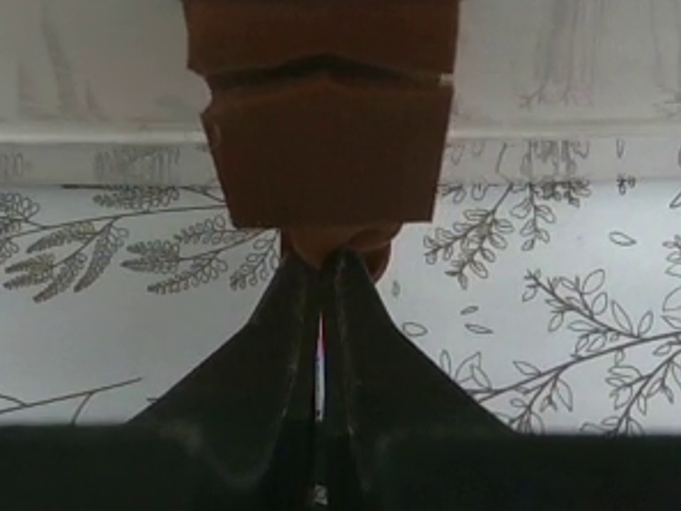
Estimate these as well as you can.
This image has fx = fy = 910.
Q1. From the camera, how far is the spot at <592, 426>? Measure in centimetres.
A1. 20.1 centimetres.

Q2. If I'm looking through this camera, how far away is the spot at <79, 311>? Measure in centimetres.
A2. 20.2 centimetres.

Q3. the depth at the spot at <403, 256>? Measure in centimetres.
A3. 20.1 centimetres.

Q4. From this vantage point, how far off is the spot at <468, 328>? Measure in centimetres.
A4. 20.1 centimetres.

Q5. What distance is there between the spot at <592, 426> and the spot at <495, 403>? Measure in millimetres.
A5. 21 millimetres.

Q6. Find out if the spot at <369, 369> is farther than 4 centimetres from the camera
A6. Yes.

